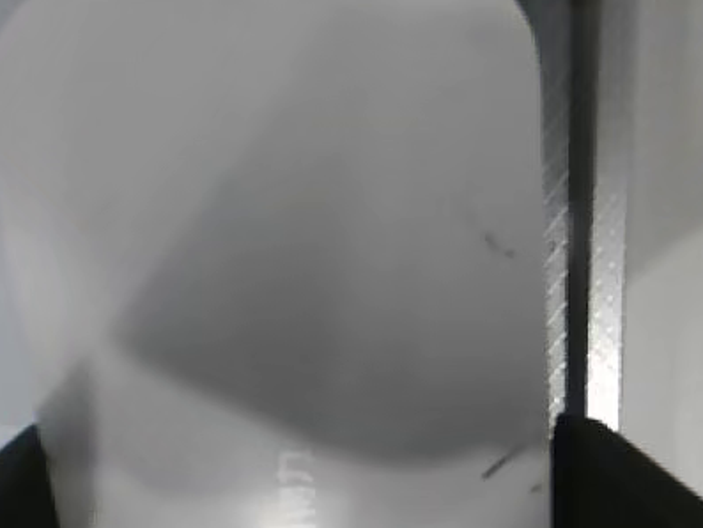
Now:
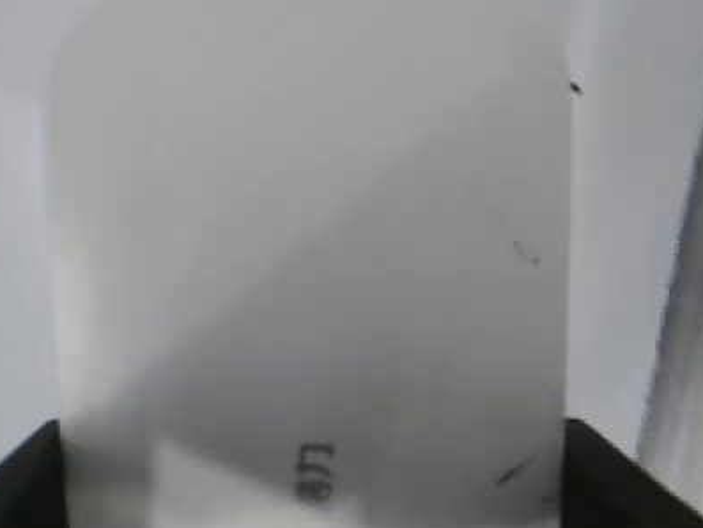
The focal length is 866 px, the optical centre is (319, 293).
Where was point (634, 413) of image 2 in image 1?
out of view
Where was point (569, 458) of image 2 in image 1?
on the gripper
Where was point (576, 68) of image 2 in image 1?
out of view
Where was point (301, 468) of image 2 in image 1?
moved
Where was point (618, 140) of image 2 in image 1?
out of view
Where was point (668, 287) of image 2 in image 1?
out of view
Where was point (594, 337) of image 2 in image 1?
out of view
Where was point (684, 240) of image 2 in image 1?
out of view
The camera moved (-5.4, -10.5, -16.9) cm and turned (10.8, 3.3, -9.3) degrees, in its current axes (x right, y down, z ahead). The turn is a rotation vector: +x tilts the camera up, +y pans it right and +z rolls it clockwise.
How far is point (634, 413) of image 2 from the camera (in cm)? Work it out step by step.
Same point in image 1: out of view, so can't triangulate
Depth by eye ~ 29.0 cm
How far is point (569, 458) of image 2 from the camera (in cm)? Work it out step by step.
Same point in image 1: it moves with the camera, so can't triangulate
Depth by eye ~ 10.5 cm
